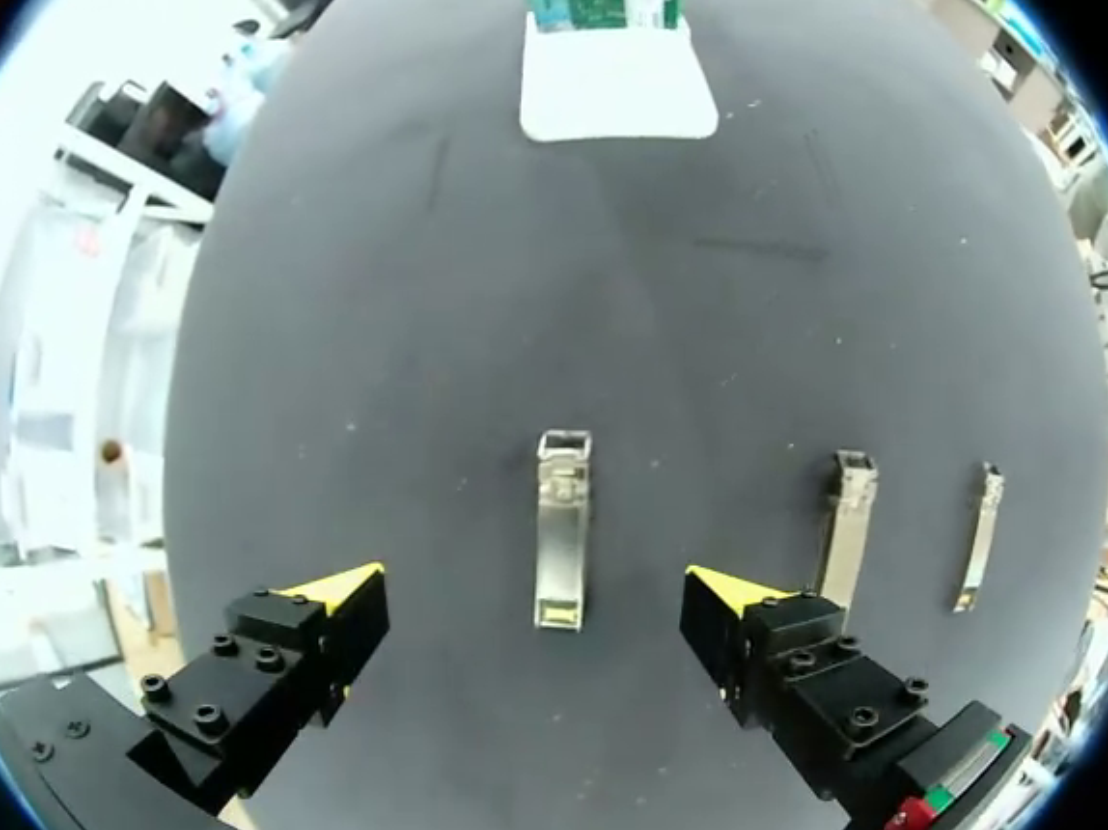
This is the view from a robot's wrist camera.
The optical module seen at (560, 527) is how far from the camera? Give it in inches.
Estimated at 4.7in.
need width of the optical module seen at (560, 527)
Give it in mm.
About 15mm, judging by the image.
